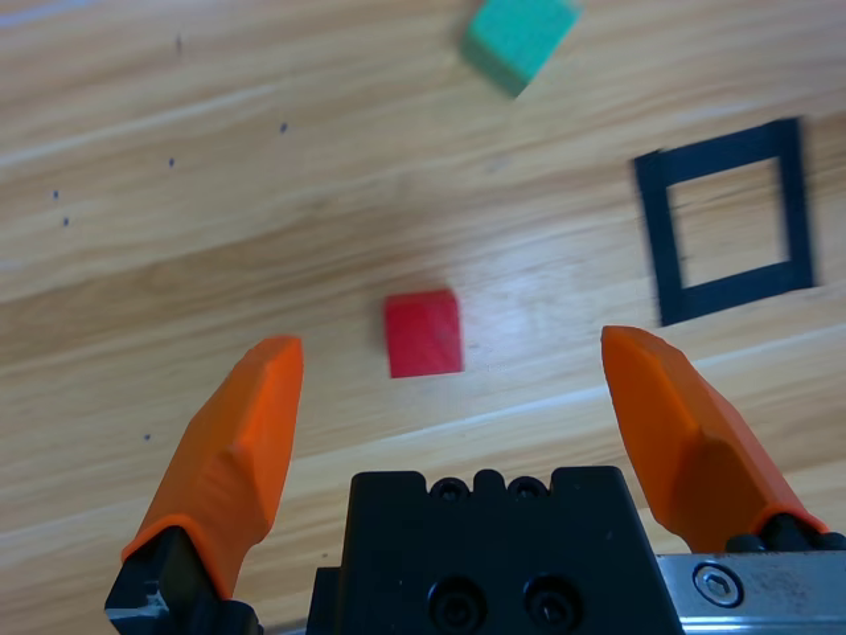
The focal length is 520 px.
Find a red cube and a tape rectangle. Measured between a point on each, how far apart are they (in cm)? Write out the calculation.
Red cube: at (423, 334), depth ~ 27.4 cm
Tape rectangle: at (657, 238), depth ~ 31.0 cm
Gap in the image plane ~ 15.1 cm
Depth gap = 31.0 - 27.4 = 3.6 cm
Distance = sqrt(gap in the image plane**2 + depth gap**2) = sqrt(15.1**2 + 3.6**2) = 15.5 cm
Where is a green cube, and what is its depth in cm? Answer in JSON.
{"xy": [518, 36], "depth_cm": 24.9}
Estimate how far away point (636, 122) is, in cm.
29.8
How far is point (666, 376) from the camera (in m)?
0.109
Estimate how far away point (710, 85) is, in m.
0.295
